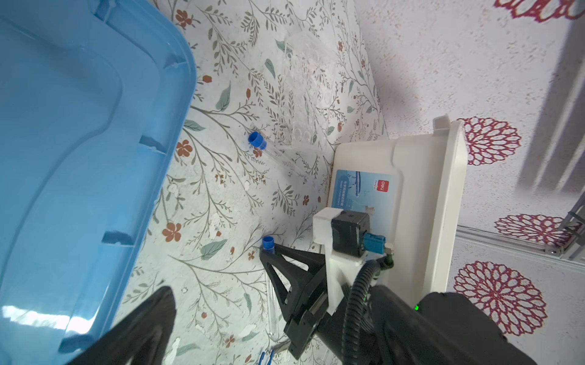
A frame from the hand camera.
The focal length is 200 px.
distance from camera to the spot at [35, 85]? Answer: 12.4 cm.
Out of the spot at [175, 271] and the spot at [56, 308], which is closer in? Answer: The spot at [56, 308].
Tell me the distance from the camera to the spot at [167, 275]. Answer: 19.9 cm.
Depth-wise, the spot at [130, 341] or the spot at [378, 187]: which comes first? Answer: The spot at [130, 341].
I'd like the distance from the camera to the spot at [382, 307]. Answer: 8.5 cm.
Distance from the spot at [56, 308] to the spot at [130, 341]? Answer: 13.5 cm.
